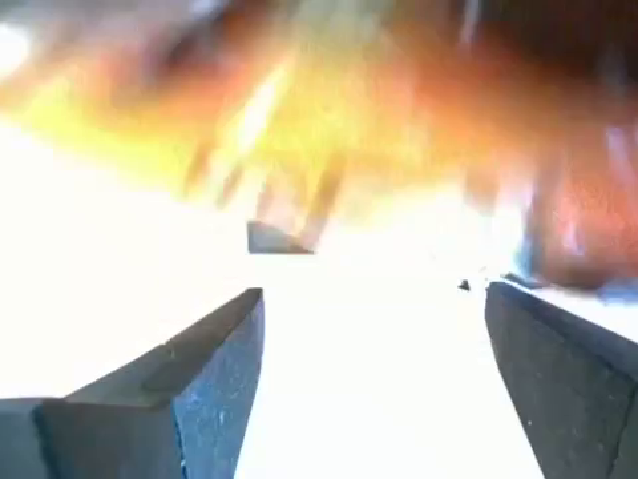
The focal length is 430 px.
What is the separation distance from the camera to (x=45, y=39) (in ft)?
0.470

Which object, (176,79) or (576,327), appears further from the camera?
(176,79)

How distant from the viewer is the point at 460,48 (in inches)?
5.05

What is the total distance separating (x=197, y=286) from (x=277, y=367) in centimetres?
4.0

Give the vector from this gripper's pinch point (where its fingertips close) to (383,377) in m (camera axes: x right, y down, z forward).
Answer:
(0.009, 0.029, 0.037)

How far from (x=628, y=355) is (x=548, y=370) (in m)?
0.015

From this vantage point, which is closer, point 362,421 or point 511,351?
point 511,351

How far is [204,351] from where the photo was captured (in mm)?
73

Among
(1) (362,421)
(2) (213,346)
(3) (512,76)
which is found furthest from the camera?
(1) (362,421)

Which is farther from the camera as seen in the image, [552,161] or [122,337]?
[122,337]

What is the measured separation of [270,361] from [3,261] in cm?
10.5

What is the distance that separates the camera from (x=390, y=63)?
13.2cm

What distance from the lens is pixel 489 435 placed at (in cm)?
14.2

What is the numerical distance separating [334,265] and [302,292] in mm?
14

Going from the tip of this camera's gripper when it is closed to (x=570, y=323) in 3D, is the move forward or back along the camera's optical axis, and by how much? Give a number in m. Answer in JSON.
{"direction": "back", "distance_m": 0.031}

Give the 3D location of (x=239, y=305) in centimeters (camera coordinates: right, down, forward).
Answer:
(-1.7, 1.5, 9.6)

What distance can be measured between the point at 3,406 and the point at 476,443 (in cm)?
14.3

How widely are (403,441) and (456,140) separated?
102mm

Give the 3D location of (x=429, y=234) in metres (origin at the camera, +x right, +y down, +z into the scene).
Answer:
(0.036, -0.002, 0.139)

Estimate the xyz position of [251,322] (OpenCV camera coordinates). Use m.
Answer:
(-0.014, 0.018, 0.093)

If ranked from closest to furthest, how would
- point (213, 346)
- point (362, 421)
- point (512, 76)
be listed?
1. point (213, 346)
2. point (512, 76)
3. point (362, 421)

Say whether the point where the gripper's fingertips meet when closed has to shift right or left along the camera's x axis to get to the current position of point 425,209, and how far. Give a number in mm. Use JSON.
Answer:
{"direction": "right", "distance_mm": 21}

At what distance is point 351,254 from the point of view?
143 mm

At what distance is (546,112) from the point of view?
0.419ft

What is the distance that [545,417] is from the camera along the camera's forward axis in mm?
80

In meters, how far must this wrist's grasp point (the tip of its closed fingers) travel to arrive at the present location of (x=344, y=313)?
0.037

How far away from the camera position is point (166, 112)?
144mm
